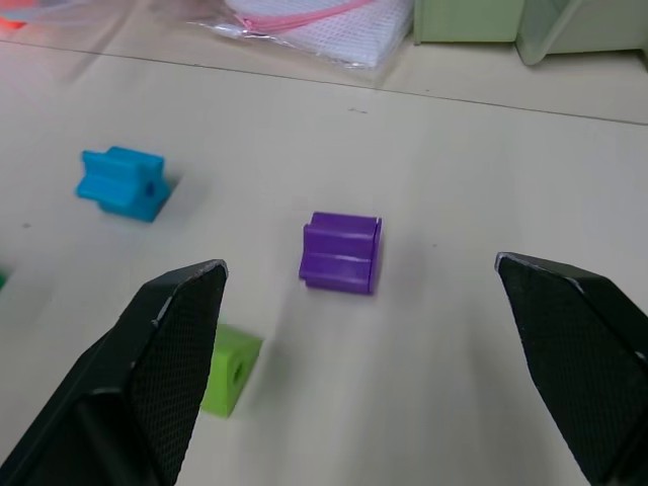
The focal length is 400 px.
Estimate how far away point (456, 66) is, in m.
0.265
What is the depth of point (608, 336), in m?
0.063
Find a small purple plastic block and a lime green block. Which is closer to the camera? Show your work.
Small purple plastic block: pixel (340, 253), depth ≈ 16.2 cm
Lime green block: pixel (228, 370), depth ≈ 13.6 cm
Depths: 13.6 < 16.2
Closer: lime green block
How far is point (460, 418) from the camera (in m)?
0.135
